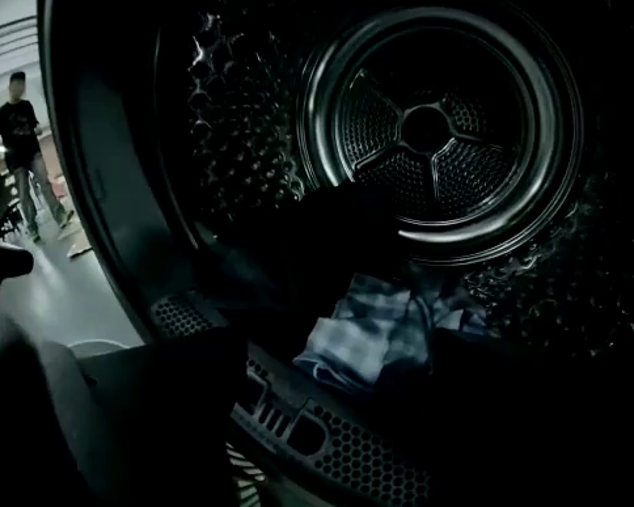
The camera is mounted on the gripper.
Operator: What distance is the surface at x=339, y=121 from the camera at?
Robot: 38.8 cm.
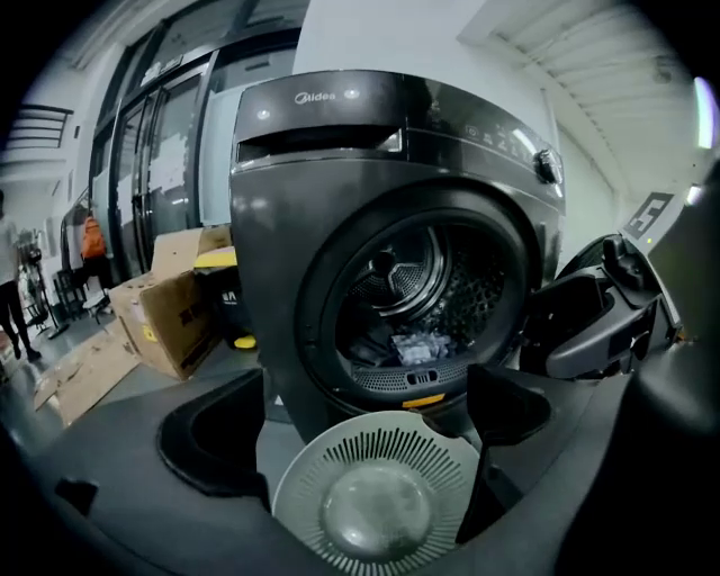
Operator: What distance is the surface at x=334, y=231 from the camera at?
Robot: 17.7 cm.
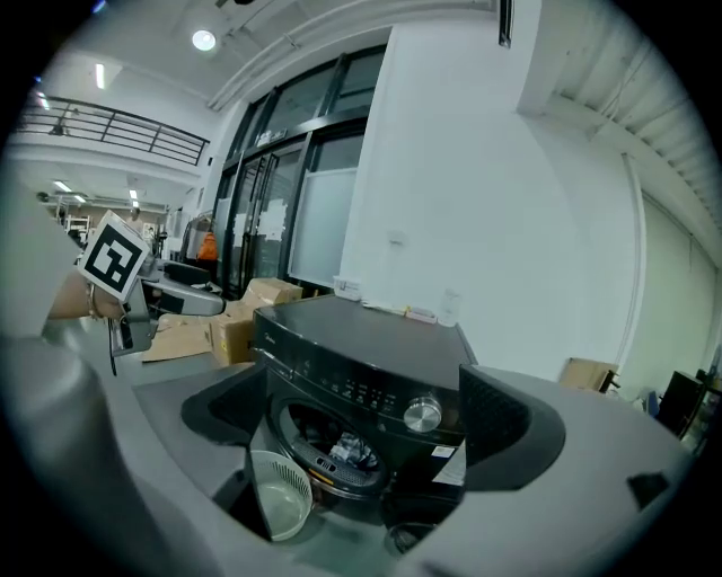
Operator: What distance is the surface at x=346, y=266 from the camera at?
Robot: 118.9 cm.
